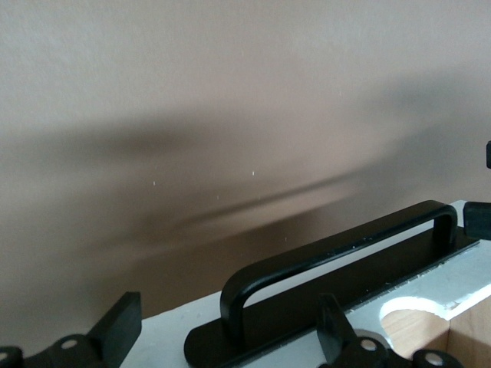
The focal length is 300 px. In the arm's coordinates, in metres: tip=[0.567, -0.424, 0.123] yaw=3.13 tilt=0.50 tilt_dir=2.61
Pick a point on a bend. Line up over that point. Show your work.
Bend: pixel (234, 307)
Where the gripper would land: (229, 299)
Gap right in the picture ≈ -0.004 m
Gap up in the picture ≈ 0.010 m (as if seen from straight overhead; perspective puts the point's pixel below the landing spot)
Picture right, in the arm's axes = (cos(yaw), sin(yaw)) = (cos(3.13), sin(3.13)) = (-1.000, 0.012)
Picture up, in the arm's axes = (-sin(yaw), cos(yaw)) = (-0.012, -1.000)
Move = gap right × picture right + gap up × picture up = -0.004 × (-1.000, 0.012) + 0.010 × (-0.012, -1.000) = (0.004, -0.010) m
Goal = tip + move = (0.567, -0.424) + (0.004, -0.010) = (0.571, -0.434) m
Distance to move = √(0.004² + (-0.010)²) = 0.011 m
Lined up to begin with (within 0.02 m)? 0.011 < 0.02, so yes
